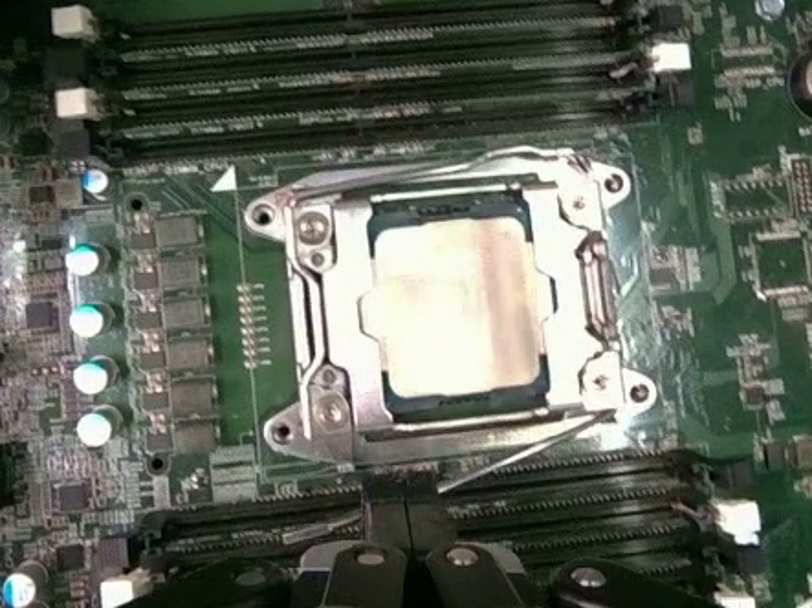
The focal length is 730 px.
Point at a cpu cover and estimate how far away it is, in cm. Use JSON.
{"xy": [442, 189], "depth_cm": 18.7}
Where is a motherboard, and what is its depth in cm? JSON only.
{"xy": [801, 325], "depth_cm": 19.7}
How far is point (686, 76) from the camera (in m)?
0.184
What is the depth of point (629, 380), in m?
0.190
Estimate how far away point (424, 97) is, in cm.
19.3
